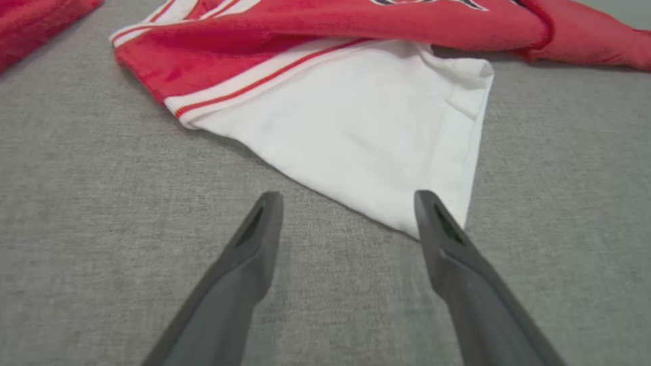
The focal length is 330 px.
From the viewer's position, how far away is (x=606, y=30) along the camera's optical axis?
20.1cm

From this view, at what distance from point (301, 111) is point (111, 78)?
98 mm

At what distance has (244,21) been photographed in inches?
6.54

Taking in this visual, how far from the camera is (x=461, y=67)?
0.573 feet

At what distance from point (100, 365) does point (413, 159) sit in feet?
0.430

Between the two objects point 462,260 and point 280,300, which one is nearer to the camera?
point 462,260

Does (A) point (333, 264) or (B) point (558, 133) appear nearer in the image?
(A) point (333, 264)

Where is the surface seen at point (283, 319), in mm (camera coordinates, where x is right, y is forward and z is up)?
(-13, 109, -44)

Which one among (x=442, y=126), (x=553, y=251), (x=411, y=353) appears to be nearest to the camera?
(x=411, y=353)

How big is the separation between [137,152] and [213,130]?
32 mm

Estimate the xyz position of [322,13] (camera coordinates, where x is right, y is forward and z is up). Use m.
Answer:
(-0.002, 0.173, 0.090)

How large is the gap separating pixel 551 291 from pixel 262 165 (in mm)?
126

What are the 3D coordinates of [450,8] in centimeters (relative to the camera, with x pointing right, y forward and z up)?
(7.3, 18.4, 10.3)

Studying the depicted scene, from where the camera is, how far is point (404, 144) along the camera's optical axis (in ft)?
0.487

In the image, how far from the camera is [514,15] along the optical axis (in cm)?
19.2

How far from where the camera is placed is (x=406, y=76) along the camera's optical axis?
0.581ft

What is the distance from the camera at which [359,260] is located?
0.121 m

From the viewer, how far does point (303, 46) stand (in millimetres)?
180

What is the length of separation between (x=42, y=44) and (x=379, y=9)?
18.7cm

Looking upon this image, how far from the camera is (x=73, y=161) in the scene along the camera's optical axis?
139 mm

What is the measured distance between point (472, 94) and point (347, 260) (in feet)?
0.382

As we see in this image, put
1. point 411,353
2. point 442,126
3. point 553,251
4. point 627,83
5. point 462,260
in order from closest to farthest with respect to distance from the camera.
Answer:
1. point 462,260
2. point 411,353
3. point 553,251
4. point 442,126
5. point 627,83

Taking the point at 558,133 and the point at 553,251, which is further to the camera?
the point at 558,133
